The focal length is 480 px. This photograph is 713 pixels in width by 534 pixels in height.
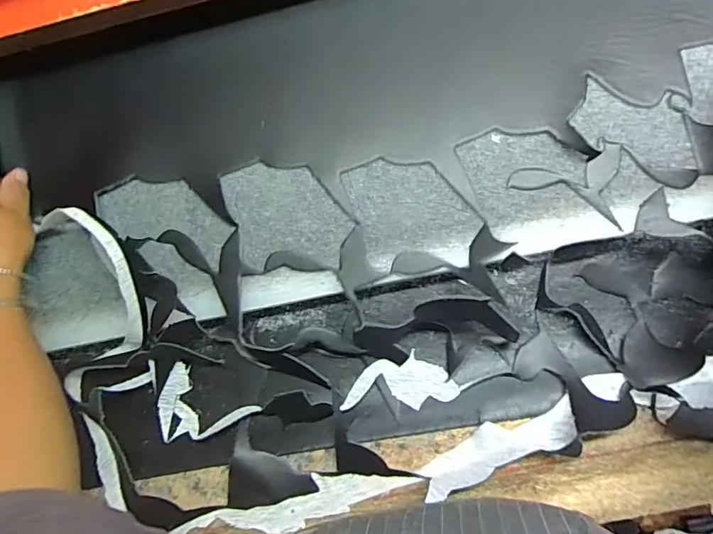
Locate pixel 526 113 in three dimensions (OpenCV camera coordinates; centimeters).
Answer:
(15.7, -14.2, 44.5)

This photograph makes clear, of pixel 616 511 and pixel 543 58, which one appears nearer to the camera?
pixel 616 511

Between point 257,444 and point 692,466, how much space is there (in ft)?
1.233

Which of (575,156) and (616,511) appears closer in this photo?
(616,511)

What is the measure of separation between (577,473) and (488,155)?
29.1 cm

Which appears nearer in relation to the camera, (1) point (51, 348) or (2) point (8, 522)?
(2) point (8, 522)

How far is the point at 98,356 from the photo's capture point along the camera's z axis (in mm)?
485

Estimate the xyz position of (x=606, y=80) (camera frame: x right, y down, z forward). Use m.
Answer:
(0.228, -0.171, 0.441)

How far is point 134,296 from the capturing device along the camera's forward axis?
422 mm

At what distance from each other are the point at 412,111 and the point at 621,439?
0.355 metres

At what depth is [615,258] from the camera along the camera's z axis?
1.515 feet

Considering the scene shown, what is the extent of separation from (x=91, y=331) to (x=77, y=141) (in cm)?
18.9

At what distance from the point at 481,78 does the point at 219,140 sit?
256 mm

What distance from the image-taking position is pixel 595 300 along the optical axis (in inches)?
18.15

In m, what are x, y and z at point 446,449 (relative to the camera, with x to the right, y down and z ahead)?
(0.083, 0.167, 0.443)

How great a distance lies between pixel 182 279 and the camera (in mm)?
453

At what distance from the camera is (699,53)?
0.435m

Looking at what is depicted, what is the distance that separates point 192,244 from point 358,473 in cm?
26.4

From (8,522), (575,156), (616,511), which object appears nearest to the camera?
(8,522)

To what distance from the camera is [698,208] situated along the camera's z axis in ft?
1.379

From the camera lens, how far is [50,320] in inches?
18.17

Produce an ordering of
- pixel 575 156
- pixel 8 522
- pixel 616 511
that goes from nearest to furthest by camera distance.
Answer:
pixel 8 522 < pixel 616 511 < pixel 575 156

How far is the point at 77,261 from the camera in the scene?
0.464 meters
